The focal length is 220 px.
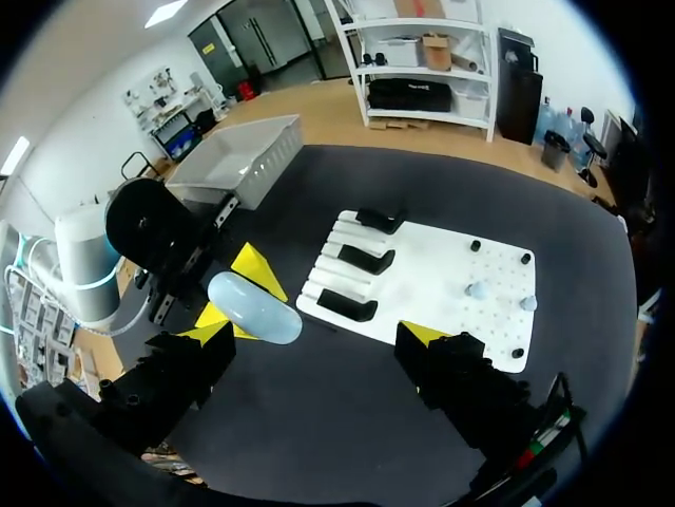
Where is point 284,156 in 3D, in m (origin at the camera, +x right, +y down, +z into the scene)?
(-0.082, -0.190, 0.443)

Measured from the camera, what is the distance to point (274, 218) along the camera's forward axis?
37.9 cm

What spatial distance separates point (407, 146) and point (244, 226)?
5.133ft

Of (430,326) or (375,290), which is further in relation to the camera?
(375,290)

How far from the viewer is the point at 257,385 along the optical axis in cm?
23.3

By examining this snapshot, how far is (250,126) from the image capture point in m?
0.513

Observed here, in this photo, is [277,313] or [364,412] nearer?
[277,313]

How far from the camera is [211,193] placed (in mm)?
414

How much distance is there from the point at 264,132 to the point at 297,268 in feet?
1.297

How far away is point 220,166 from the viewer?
1.876 feet

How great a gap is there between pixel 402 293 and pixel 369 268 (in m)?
0.048

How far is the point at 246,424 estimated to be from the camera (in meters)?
0.204

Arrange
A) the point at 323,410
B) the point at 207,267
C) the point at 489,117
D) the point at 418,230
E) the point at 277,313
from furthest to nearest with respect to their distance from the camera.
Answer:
the point at 489,117
the point at 418,230
the point at 323,410
the point at 207,267
the point at 277,313

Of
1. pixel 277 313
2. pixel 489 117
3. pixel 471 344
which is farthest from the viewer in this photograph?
pixel 489 117

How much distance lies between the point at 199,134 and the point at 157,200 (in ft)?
13.117

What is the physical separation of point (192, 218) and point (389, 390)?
0.256 m

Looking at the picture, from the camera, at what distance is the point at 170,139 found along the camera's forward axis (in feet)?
8.730

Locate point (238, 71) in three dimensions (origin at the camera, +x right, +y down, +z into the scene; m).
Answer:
(-1.657, -3.455, 3.161)

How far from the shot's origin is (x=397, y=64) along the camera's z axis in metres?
1.190

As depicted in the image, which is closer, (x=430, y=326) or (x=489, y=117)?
(x=430, y=326)

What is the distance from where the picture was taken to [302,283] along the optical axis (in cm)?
29.4

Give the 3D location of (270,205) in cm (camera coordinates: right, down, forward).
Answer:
(-9.7, -7.6, 40.1)

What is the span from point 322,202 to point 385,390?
29.0 centimetres
